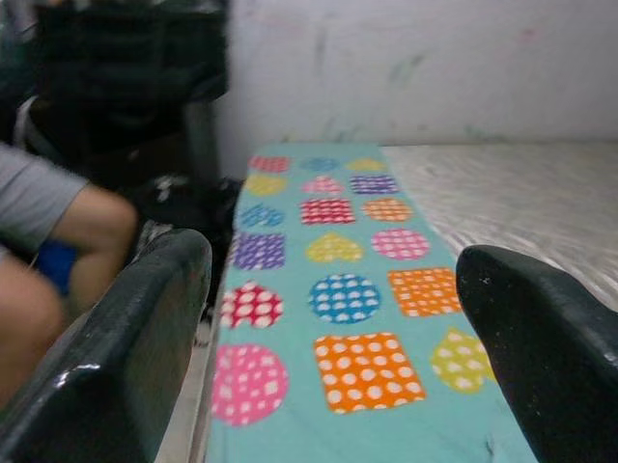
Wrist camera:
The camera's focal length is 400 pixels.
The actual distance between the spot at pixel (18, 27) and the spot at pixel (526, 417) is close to 1426 mm.
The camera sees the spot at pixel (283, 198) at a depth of 1020 mm.
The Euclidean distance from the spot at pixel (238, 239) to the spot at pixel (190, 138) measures 377 mm.
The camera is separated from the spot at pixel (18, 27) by 1078 mm.
